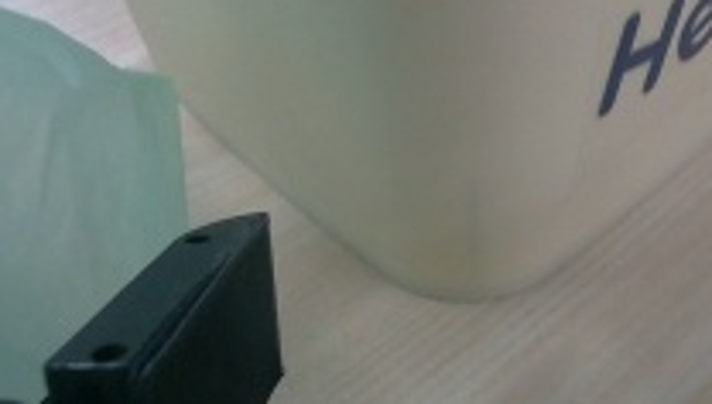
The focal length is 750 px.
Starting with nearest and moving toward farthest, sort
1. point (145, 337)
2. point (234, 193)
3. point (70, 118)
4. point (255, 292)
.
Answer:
point (145, 337) < point (255, 292) < point (70, 118) < point (234, 193)

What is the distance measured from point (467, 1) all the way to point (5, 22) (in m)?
0.066

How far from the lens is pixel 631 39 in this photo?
11.8cm

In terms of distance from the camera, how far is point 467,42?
10.4 cm

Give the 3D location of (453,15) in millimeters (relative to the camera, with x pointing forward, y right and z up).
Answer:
(101, 14, 26)

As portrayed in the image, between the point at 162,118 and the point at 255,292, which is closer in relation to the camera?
the point at 255,292

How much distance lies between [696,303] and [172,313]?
0.371ft

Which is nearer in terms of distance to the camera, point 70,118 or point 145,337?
point 145,337

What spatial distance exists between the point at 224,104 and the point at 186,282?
0.101 metres

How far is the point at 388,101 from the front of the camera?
0.387ft

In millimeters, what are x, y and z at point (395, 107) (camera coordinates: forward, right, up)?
(118, 7, 15)

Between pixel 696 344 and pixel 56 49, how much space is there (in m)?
0.126

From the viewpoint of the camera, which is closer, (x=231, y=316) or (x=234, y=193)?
(x=231, y=316)

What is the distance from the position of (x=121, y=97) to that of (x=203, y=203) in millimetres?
56

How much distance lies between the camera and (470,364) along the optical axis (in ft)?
0.476

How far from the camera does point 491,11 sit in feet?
0.328

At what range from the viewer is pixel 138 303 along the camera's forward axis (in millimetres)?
81

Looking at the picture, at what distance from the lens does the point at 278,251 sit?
17.2cm

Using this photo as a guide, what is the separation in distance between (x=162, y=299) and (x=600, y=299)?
0.100 meters

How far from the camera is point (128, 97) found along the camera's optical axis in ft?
0.438

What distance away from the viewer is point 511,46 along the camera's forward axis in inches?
4.14

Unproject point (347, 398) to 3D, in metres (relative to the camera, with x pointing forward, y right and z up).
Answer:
(0.144, -0.001, -0.038)

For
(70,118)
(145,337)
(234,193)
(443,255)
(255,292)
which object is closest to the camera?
(145,337)
